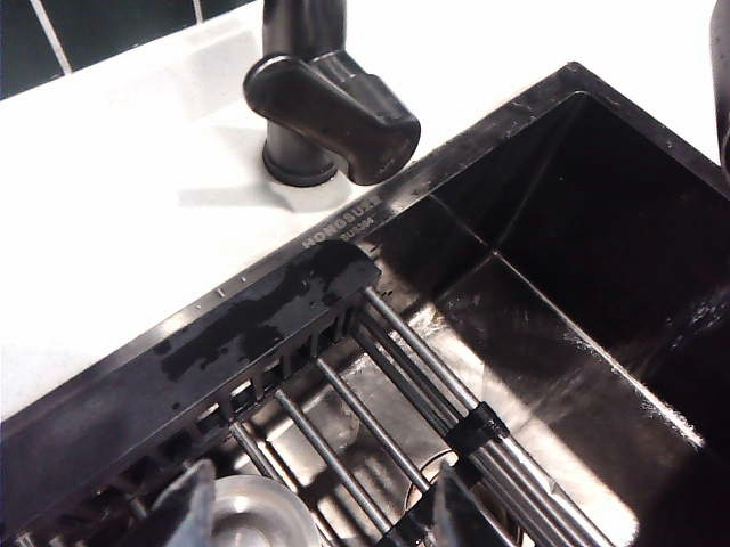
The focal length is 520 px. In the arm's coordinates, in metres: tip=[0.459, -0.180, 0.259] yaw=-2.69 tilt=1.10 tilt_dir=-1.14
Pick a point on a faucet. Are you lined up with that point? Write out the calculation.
Faucet: at (333, 114)
Going straight down, the gripper lands: below the picture
Error right in the picture: about -0.008 m
Error up in the picture: about 0.137 m
Picture right, in the arm's axes = (cos(yaw), sin(yaw)) = (cos(-2.69), sin(-2.69)) = (-0.900, -0.436)
Picture up, in the arm's axes = (-sin(yaw), cos(yaw)) = (0.436, -0.900)
Move = error right * picture right + error up * picture up = -0.008 * (-0.900, -0.436) + 0.137 * (0.436, -0.900) = (0.067, -0.120) m
New position = tip + move = (0.459, -0.180) + (0.067, -0.120) = (0.526, -0.300) m
Length of the move = sqrt(0.067^2 + (-0.120)^2) = 0.137 m
Lined up (within 0.02 m)? 0.137 >= 0.02, so no
